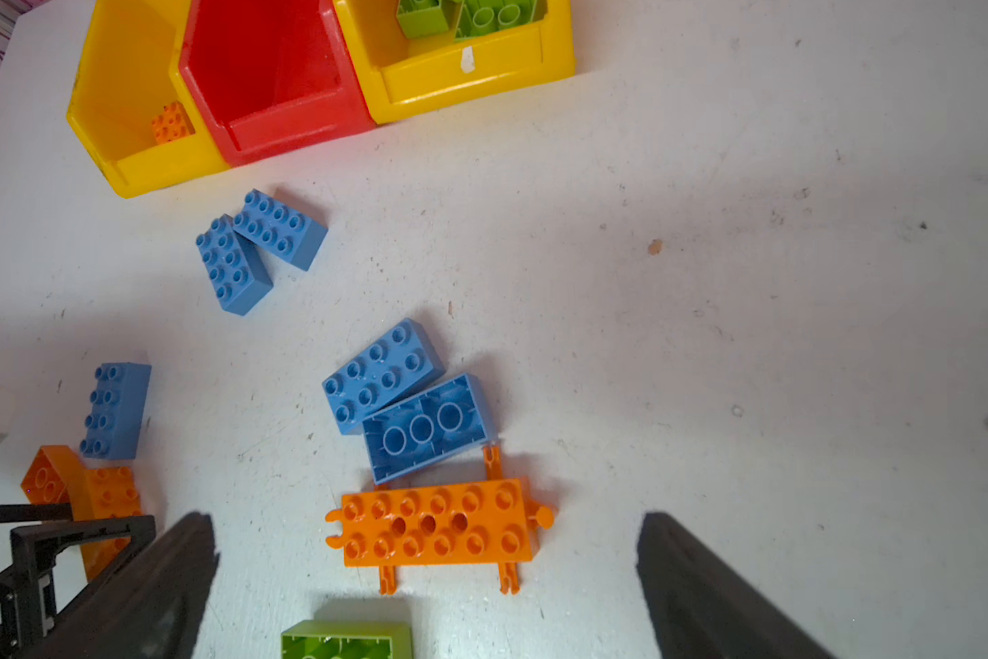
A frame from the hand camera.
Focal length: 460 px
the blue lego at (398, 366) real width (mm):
32
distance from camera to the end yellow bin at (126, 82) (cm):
39
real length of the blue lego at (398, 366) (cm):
7
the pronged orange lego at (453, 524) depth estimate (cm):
22
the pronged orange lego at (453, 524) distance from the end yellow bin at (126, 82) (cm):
41
